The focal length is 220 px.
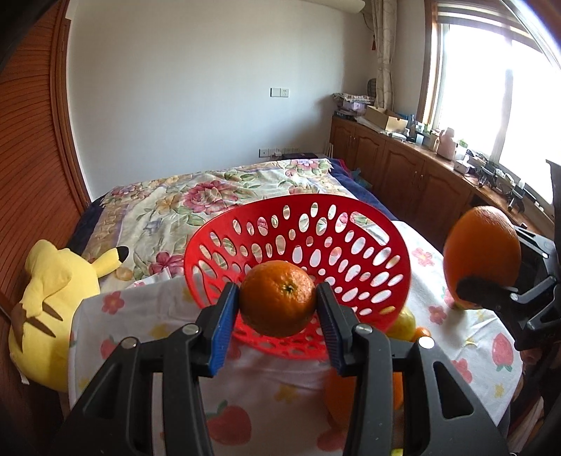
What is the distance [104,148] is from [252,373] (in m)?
2.062

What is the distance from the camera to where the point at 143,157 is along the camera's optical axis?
1532mm

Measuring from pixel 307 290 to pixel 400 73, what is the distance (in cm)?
218.3

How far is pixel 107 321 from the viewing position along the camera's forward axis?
211 millimetres

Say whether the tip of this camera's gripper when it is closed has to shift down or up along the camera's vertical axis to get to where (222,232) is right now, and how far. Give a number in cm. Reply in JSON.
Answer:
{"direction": "up", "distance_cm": 3.5}

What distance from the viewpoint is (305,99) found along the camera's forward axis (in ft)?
5.670

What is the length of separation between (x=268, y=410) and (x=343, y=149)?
209.3cm

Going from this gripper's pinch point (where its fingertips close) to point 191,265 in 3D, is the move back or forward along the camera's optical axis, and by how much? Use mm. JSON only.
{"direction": "forward", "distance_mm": 59}

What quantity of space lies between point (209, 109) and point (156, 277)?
1.511 meters

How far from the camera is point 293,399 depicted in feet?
0.571

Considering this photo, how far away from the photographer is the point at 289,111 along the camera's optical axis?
5.789 feet

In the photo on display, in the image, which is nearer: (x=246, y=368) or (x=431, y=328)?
(x=246, y=368)

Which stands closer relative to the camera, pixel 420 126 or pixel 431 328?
pixel 431 328

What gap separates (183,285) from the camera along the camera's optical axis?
28.1 centimetres

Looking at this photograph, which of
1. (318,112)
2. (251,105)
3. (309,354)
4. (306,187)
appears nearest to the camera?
(309,354)

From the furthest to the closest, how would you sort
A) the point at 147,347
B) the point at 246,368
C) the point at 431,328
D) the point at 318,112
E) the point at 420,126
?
the point at 318,112 > the point at 420,126 > the point at 431,328 > the point at 246,368 > the point at 147,347

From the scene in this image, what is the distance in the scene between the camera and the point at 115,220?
744 millimetres

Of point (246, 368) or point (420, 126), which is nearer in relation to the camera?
point (246, 368)

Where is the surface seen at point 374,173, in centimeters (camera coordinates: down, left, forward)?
(-48.2, -78.4, 160.0)

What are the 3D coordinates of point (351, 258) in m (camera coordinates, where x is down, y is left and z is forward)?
(0.036, -0.100, 0.286)

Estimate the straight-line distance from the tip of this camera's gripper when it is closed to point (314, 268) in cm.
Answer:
19.6

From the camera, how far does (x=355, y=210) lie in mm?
287

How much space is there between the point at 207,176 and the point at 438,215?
1428mm

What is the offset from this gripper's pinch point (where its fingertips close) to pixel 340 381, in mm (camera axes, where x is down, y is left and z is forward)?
(88, -51, 11)

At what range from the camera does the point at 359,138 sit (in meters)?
1.651

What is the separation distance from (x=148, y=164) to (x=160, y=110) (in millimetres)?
495

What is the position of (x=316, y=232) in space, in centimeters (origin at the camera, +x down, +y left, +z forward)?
(-0.1, -5.5, 31.8)
